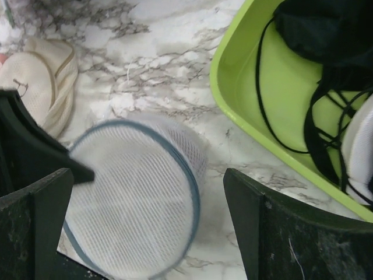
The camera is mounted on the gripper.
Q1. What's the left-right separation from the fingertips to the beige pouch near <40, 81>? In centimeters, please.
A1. Left 18.7 centimeters

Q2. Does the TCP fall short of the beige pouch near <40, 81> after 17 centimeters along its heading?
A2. Yes

